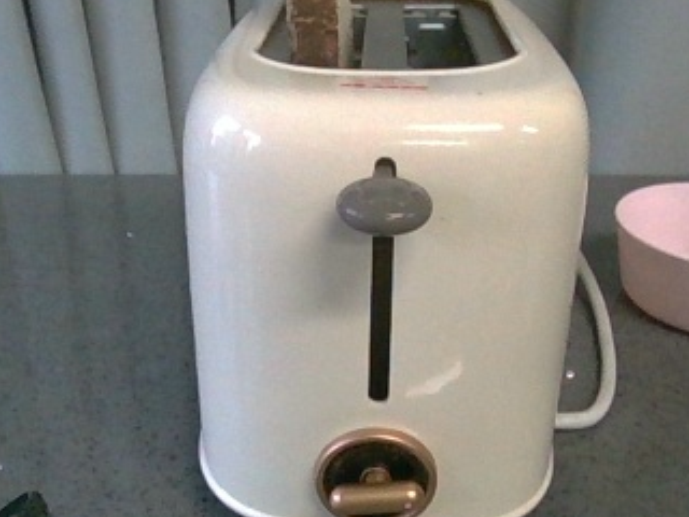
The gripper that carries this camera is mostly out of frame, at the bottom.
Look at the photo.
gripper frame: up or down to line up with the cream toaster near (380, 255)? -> down
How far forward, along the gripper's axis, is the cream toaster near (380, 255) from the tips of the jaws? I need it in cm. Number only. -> 13.8
